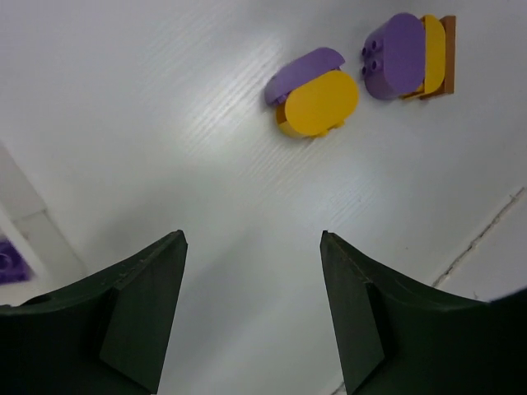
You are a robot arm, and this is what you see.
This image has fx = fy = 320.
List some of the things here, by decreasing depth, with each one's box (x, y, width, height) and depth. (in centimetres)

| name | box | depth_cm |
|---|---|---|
| brown block | [420, 16, 36, 84] | 26.3 |
| yellow plastic block | [402, 15, 44, 84] | 26.2 |
| purple plastic block | [361, 13, 65, 87] | 25.6 |
| yellow plastic block | [276, 71, 82, 67] | 24.8 |
| purple plastic block | [264, 47, 81, 58] | 24.4 |
| purple plastic block | [0, 239, 30, 46] | 21.8 |

